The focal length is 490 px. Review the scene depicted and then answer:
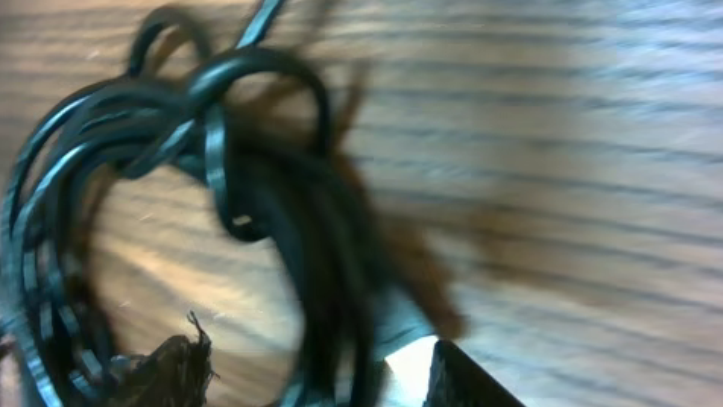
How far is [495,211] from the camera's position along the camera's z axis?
11.6cm

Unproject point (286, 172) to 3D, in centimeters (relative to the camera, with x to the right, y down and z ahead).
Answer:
(-1.8, -0.7, 11.6)

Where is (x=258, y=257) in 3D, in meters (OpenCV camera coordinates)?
(-0.028, 0.015, 0.135)

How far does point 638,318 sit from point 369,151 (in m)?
0.069

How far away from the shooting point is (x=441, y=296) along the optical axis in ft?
0.403

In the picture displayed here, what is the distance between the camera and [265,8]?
0.119 m

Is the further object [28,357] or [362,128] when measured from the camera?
[28,357]

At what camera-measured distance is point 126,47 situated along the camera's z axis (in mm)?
134

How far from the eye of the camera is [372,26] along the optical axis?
11.5 cm

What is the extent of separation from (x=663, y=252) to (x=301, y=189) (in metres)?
0.078

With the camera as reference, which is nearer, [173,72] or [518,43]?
[518,43]

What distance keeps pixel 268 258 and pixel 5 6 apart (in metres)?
0.117

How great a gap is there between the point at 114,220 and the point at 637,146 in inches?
5.52

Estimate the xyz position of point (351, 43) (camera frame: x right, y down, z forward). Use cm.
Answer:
(-0.3, -3.9, 11.7)

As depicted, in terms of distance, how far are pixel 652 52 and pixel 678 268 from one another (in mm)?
45

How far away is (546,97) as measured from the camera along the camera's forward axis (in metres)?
0.108

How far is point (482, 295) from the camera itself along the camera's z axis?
0.394 ft

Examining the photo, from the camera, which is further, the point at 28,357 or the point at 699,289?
the point at 28,357

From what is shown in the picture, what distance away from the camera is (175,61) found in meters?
0.131

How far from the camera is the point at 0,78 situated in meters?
0.149
